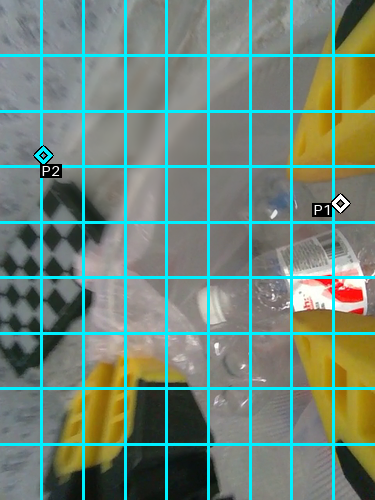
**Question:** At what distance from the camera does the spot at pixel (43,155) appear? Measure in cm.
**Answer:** The range from the camera to the spot at pixel (43,155) is 55.5 cm.

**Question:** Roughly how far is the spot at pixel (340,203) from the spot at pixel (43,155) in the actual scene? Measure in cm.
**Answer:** The vector from the spot at pixel (340,203) to the spot at pixel (43,155) has a length of 50.0 cm.

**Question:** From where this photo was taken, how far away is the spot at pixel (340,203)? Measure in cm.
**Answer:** The photo places the spot at pixel (340,203) at a depth of 36.9 cm.

